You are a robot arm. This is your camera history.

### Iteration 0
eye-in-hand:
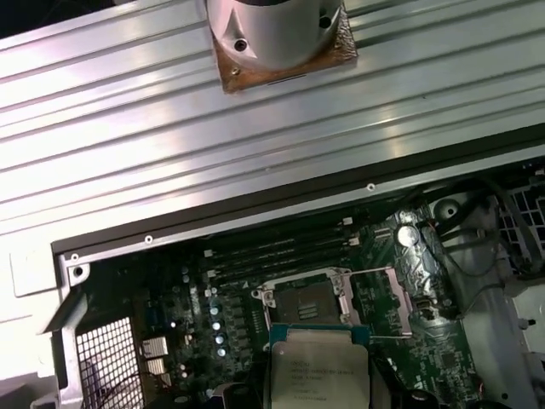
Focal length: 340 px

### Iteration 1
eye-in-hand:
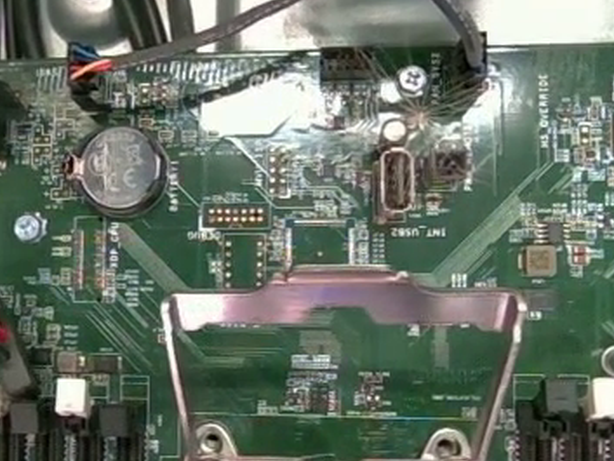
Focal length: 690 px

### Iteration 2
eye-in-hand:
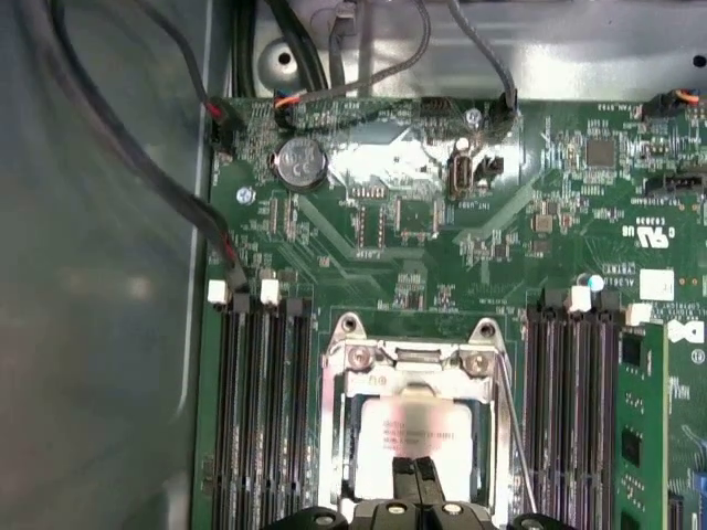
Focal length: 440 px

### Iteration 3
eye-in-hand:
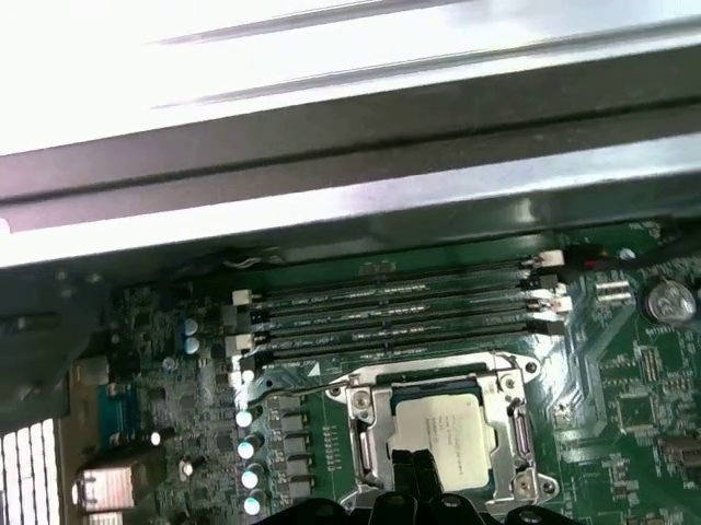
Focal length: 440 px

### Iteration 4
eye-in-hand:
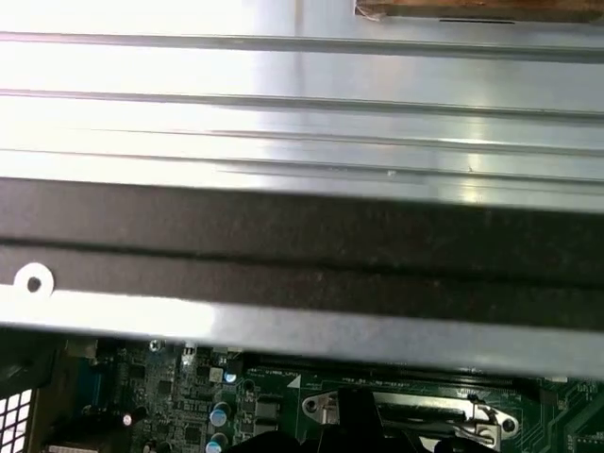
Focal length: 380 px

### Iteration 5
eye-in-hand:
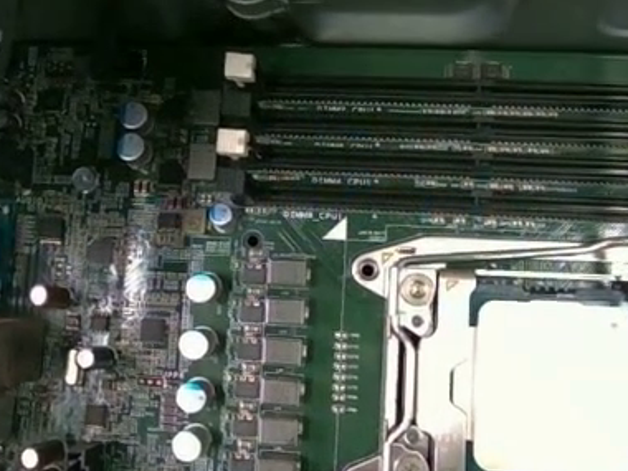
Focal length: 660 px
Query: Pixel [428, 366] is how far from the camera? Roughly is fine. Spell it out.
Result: Seventeen centimetres.
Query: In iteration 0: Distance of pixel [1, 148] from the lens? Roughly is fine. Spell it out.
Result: Twenty-eight centimetres.
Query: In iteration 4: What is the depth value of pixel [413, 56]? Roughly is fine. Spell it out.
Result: Twenty-one centimetres.
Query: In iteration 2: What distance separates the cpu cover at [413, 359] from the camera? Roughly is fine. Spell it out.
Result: Sixteen centimetres.
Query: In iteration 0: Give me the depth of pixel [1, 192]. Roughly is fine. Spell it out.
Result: Twenty-seven centimetres.
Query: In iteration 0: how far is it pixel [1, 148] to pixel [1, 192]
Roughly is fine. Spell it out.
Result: Four centimetres.
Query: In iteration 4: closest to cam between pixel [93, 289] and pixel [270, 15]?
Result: Pixel [93, 289].
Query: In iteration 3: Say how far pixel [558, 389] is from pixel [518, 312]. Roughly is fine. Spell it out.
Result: Four centimetres.
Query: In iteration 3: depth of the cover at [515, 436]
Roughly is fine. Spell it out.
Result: Eighteen centimetres.
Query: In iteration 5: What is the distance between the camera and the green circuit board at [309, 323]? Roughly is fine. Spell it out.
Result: Eighteen centimetres.
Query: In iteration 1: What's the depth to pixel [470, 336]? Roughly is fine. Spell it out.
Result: Sixteen centimetres.
